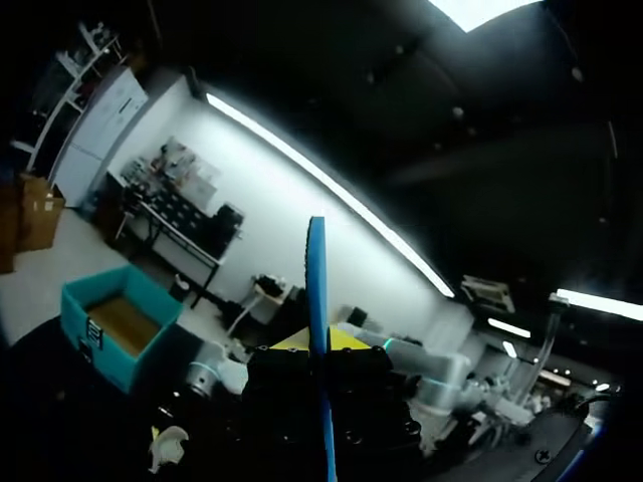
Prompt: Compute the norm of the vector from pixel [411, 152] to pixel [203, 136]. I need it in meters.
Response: 3.08

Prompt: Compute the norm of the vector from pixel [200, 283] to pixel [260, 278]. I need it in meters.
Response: 1.00

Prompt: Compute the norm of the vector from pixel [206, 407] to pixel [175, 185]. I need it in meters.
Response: 2.84

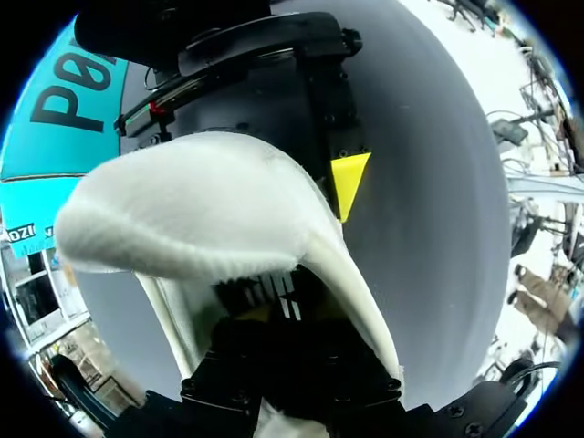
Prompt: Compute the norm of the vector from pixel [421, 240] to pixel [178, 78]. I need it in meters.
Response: 0.19

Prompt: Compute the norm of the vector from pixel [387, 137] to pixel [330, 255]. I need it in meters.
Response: 0.11

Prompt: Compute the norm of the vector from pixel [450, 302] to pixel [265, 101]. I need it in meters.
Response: 0.23

